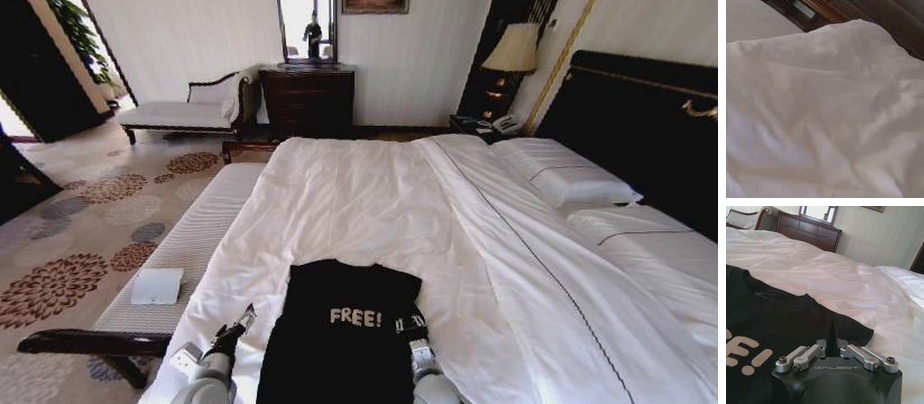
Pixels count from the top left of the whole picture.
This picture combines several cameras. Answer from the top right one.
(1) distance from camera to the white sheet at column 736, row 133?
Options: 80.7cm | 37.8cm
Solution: 37.8cm
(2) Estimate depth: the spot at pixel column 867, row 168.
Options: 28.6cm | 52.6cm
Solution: 52.6cm
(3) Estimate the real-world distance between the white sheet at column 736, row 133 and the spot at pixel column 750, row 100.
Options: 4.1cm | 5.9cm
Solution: 5.9cm
